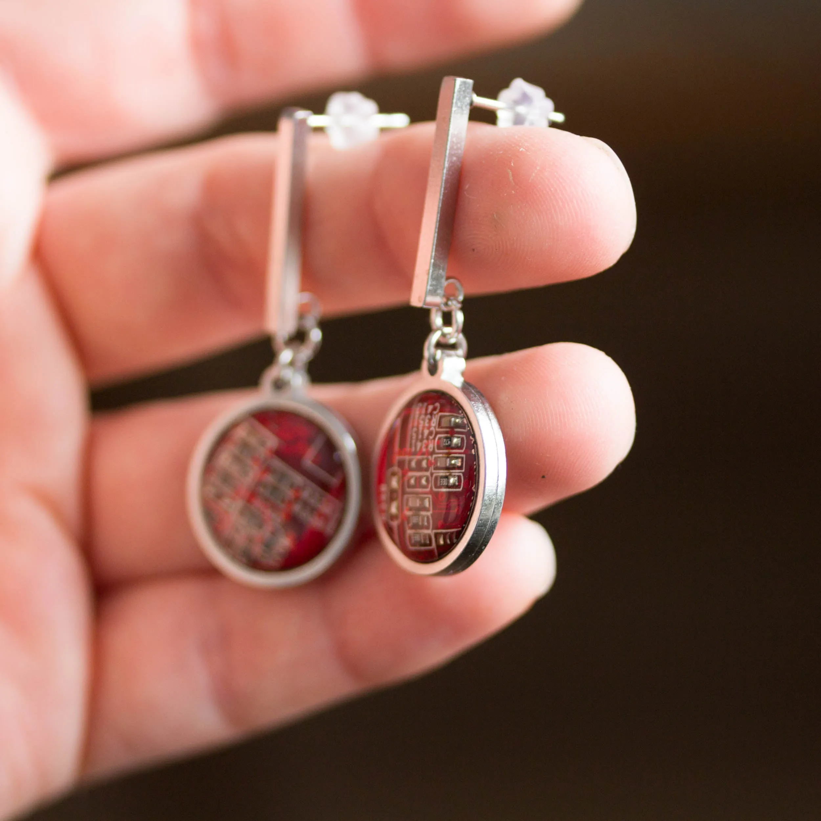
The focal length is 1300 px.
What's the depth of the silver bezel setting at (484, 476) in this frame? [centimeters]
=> 11.5
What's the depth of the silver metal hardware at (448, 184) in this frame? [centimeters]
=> 12.4
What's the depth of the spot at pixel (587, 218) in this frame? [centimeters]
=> 11.5
